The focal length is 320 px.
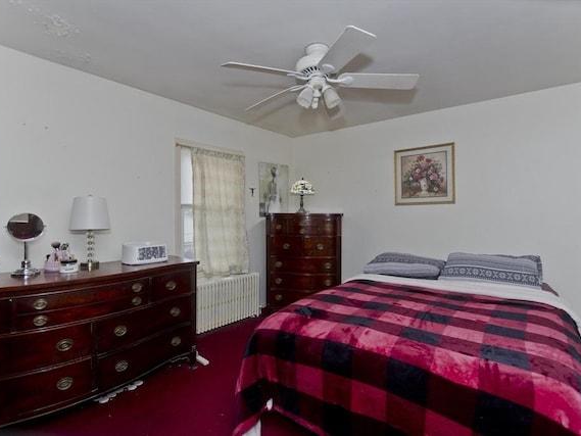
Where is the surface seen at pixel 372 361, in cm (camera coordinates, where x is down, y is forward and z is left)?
(69, 152, -39)

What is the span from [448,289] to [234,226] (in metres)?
2.35

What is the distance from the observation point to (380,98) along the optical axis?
3139 millimetres

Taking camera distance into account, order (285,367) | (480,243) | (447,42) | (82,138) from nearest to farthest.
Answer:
1. (285,367)
2. (447,42)
3. (82,138)
4. (480,243)

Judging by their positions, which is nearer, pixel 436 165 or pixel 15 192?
pixel 15 192

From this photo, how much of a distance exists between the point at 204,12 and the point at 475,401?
91.5 inches

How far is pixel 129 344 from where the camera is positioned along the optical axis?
7.42 ft

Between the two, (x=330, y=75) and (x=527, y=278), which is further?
(x=527, y=278)

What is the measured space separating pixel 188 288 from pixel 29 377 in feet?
3.62

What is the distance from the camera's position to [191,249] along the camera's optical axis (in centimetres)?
348

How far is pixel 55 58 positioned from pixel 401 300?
3044 millimetres

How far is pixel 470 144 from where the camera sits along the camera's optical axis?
329 centimetres

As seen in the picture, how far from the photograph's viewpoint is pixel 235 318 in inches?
145

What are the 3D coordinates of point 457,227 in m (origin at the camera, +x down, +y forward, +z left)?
(0.10, 3.37, -1.78)

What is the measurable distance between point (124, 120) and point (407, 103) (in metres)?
2.72

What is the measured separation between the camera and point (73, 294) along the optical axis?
201 cm

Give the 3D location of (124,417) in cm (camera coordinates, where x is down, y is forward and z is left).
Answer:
(126, 205, 105)

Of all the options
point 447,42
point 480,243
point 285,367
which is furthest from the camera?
point 480,243

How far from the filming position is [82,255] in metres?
2.61

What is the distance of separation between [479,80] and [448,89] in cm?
26

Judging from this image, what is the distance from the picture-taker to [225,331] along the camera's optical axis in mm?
3486

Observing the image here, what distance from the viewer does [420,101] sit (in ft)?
10.5

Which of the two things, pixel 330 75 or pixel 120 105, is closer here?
pixel 330 75
